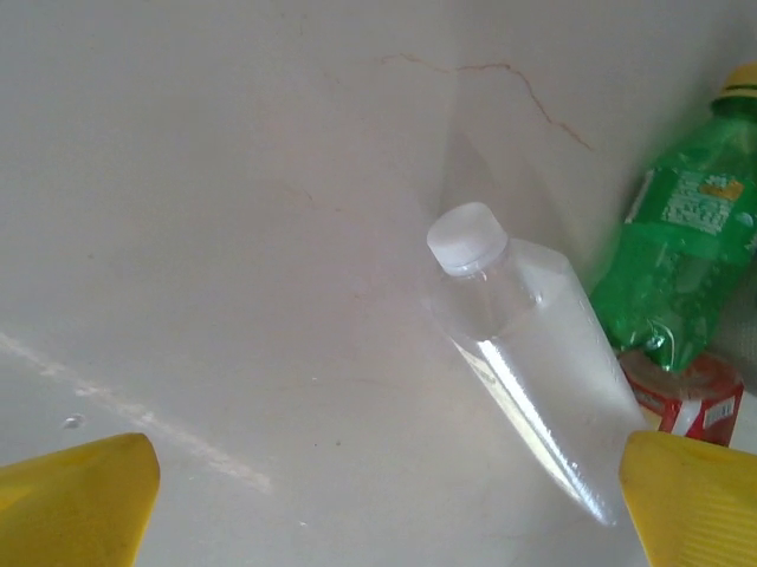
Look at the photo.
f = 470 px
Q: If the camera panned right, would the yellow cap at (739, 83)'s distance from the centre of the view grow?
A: no
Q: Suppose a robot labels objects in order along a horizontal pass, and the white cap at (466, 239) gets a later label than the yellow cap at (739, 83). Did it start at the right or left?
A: right
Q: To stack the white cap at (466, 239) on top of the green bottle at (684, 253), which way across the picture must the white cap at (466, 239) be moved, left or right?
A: right
